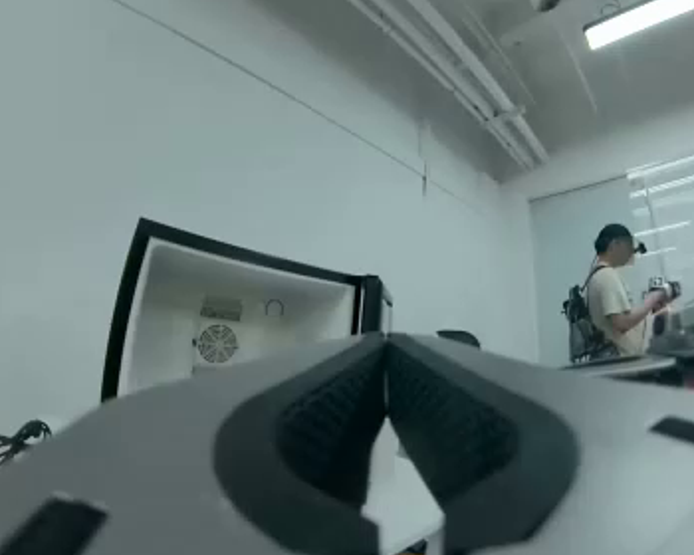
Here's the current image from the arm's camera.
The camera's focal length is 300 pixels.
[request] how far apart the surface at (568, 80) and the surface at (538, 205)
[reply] 5.0 feet
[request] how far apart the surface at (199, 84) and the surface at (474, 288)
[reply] 7.3 feet
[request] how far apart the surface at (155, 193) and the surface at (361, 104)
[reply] 4.2 feet
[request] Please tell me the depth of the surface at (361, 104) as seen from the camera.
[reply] I'd say 5.3 feet.
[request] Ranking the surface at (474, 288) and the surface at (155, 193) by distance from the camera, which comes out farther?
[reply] It's the surface at (474, 288).
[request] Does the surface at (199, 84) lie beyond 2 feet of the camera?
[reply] yep
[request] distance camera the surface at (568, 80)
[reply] 7.2 feet, roughly.
